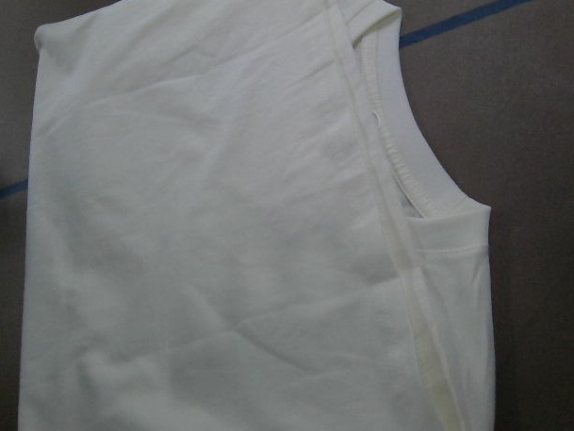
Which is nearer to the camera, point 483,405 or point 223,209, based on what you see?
point 483,405

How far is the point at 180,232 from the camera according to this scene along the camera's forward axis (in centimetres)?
32.5

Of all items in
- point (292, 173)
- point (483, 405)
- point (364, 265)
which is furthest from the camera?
point (292, 173)

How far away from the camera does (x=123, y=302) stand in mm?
324

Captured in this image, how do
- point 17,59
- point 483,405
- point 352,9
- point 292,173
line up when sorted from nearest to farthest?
point 483,405 → point 292,173 → point 352,9 → point 17,59

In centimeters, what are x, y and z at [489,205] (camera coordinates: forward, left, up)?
(25.4, -11.9, 0.6)

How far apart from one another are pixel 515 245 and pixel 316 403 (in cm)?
14.4

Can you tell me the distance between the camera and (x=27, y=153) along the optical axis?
428 mm

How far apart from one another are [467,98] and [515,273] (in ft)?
0.38

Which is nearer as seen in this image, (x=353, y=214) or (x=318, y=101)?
(x=353, y=214)

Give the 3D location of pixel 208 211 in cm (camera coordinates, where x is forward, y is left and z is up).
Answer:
(32.2, 5.8, 0.3)

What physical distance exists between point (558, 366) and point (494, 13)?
0.743 ft

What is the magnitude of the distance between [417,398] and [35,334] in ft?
0.95

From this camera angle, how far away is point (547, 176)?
0.25 metres

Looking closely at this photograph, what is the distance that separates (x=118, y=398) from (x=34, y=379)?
0.08 metres

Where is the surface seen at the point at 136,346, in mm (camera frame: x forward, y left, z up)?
(309, 106, -92)

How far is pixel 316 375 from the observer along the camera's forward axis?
0.841ft

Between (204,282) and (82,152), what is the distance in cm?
18.7

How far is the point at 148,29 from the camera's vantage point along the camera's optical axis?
1.379ft

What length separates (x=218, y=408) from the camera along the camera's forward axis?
0.27 meters

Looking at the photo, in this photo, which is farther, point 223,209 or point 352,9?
point 352,9

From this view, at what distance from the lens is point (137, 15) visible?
43.4cm

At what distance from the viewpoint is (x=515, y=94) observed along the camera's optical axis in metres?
0.27
